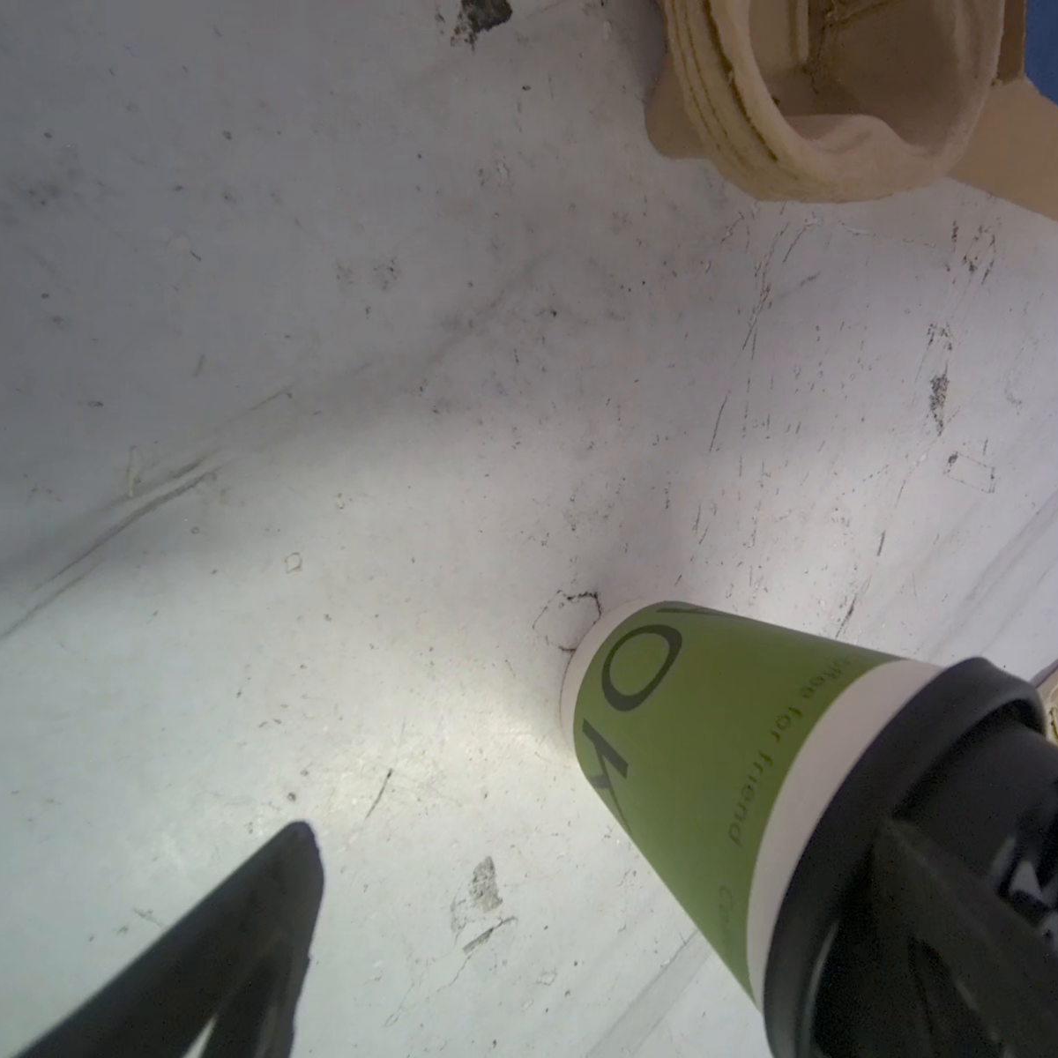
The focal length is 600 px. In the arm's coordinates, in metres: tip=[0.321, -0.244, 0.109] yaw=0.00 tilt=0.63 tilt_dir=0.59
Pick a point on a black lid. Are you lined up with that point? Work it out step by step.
Black lid: pixel (964, 706)
Where the gripper would land, going straight down: (429, 672)
Offset right in the picture ≈ 0.069 m
Offset up in the picture ≈ 0.016 m (measured in the arm's xy plane; from this camera angle, the point appears below the landing spot)
Picture right, in the arm's axes = (cos(yaw), sin(yaw)) = (cos(0.00), sin(0.00)) = (1.000, 0.000)
Picture up, in the arm's axes = (-sin(yaw), cos(yaw)) = (0.000, 1.000)
Move = offset right × picture right + offset up × picture up = 0.069 × (1.000, 0.000) + 0.016 × (0.000, 1.000) = (0.069, 0.016) m
Target = tip + move = (0.321, -0.244) + (0.069, 0.016) = (0.390, -0.228) m
Distance to move = √(0.069² + 0.016²) = 0.071 m
Lined up (within 0.02 m)? 0.071 ≥ 0.02, so no
